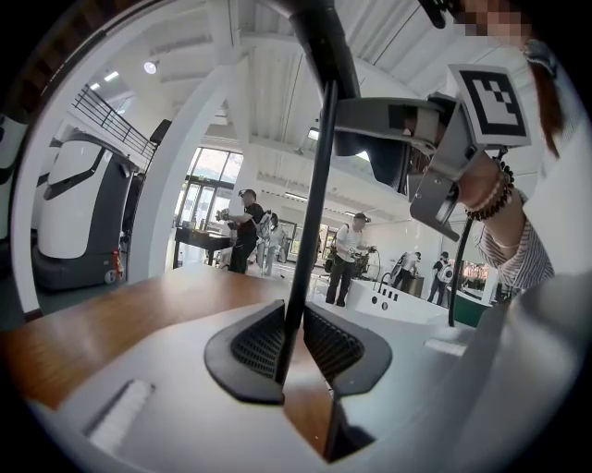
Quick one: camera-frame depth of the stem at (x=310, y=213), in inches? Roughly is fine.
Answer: 4 in
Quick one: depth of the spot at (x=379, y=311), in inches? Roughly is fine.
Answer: 60 in
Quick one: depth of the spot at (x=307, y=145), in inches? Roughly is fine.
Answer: 100 in
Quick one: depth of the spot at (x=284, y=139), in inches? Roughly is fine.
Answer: 97 in
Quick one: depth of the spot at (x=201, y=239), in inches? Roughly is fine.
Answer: 54 in
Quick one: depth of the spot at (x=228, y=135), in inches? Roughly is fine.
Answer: 205 in
